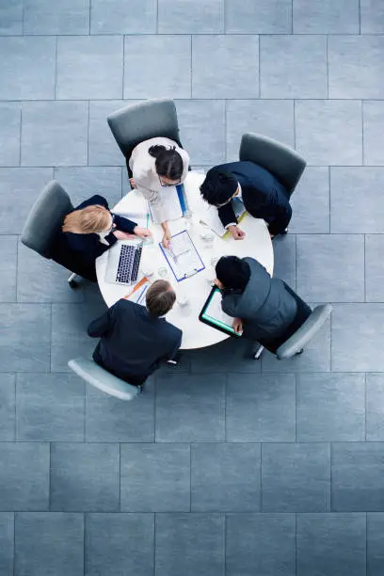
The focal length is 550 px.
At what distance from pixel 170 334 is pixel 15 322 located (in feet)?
4.55

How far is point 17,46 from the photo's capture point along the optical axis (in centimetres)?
384

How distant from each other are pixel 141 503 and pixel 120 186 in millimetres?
2140

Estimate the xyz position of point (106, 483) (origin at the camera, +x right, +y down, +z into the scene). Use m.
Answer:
(-0.57, 1.31, 3.71)

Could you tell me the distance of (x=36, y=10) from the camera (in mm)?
3848

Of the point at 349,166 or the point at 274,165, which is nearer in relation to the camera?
the point at 274,165

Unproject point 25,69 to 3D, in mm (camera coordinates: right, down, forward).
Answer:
(-1153, -1519, 3844)

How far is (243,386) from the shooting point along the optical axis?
12.1ft

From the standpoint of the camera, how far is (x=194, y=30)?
3834 mm

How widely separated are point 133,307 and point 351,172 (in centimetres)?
190

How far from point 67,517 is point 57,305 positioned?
4.66ft

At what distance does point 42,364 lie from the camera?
147 inches

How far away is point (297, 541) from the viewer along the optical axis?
369 centimetres

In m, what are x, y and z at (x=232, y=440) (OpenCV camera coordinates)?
(0.27, 1.01, 3.69)

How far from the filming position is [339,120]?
3.82m

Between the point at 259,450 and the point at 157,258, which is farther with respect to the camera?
the point at 259,450

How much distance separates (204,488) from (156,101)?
2475 mm

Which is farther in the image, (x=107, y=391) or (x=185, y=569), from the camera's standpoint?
(x=185, y=569)

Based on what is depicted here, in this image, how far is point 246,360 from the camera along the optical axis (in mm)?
3713

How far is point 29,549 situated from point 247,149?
2.96 meters

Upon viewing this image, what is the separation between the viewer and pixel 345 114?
150 inches
